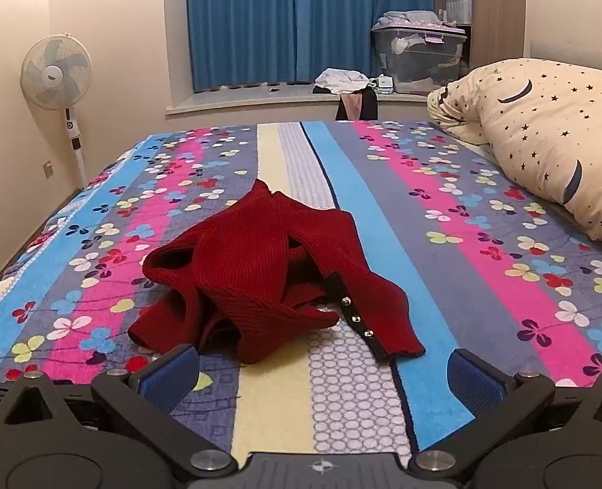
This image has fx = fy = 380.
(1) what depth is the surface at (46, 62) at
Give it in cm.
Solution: 152.9 centimeters
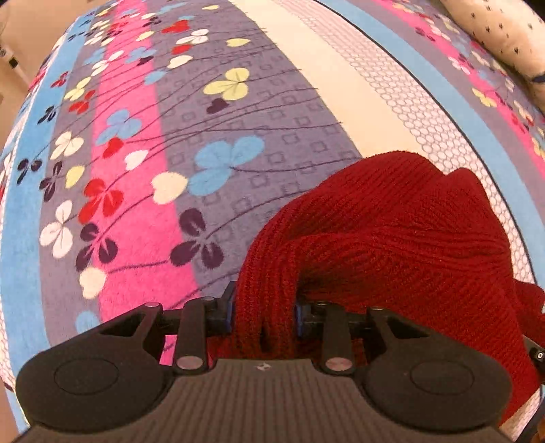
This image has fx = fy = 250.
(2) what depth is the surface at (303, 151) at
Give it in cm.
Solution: 26.4 centimeters
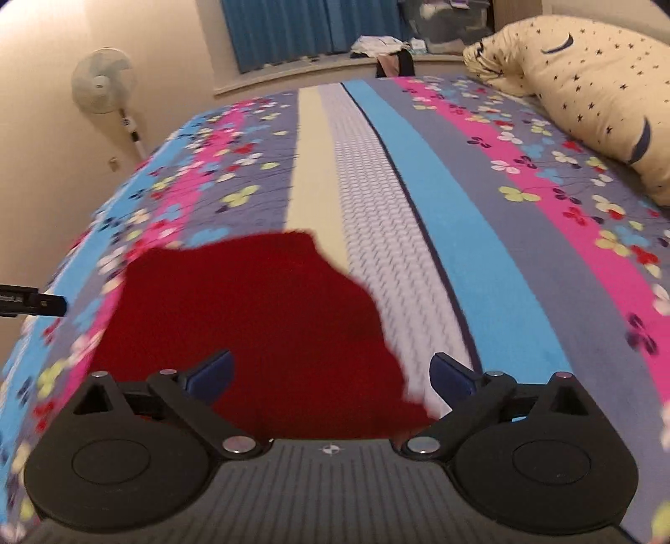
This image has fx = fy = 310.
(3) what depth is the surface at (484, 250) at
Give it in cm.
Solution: 37.7 centimeters
